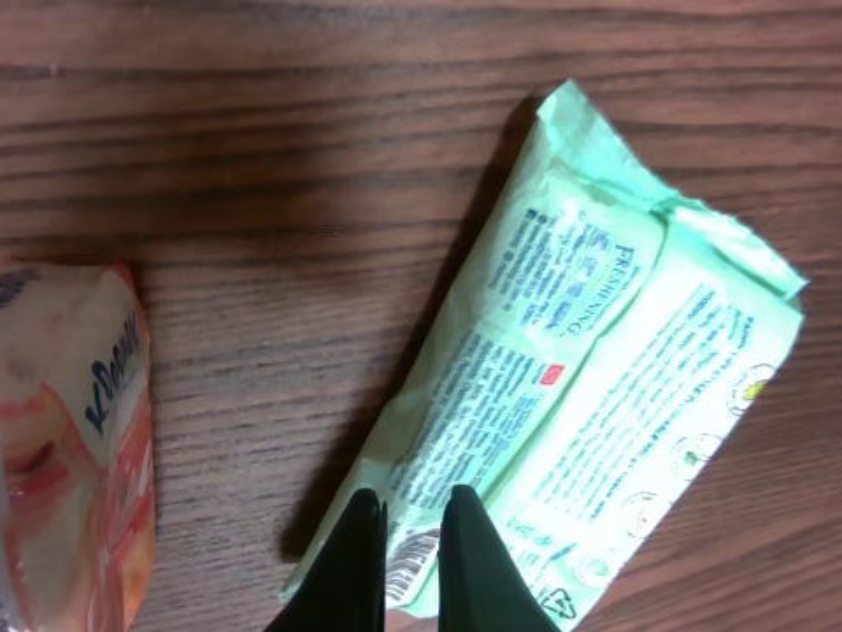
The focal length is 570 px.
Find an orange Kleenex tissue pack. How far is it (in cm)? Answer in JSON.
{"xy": [37, 441], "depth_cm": 6.9}
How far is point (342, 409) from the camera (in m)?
0.14
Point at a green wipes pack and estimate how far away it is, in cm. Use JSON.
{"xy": [597, 387], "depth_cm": 11.9}
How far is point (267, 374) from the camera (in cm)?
12.8
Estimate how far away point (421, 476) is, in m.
0.12
